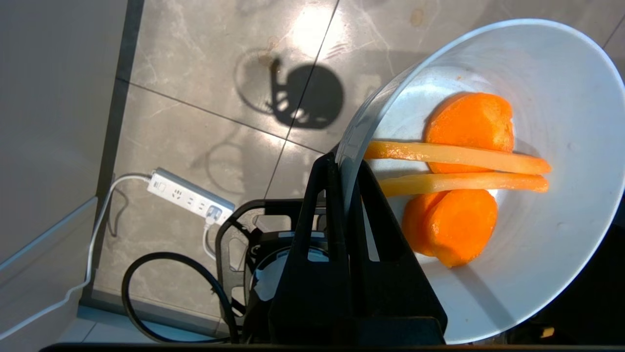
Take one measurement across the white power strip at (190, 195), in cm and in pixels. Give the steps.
True span ~ 6.2 cm
Edges: (185, 208), (196, 185)
Apparent span = sqrt((196 - 185)**2 + (208 - 185)**2) = 25 px
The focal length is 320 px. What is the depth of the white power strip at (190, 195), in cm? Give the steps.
Depth = focal length * true span / apparent span = 320 * 6.2 / 25 = 79.4 cm
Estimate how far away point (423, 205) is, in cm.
20.4
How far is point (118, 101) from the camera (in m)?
0.718
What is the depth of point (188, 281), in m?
0.906
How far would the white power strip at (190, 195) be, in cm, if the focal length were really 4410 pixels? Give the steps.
Depth = focal length * true span / apparent span = 4410 * 6.2 / 25 = 1093.7 cm
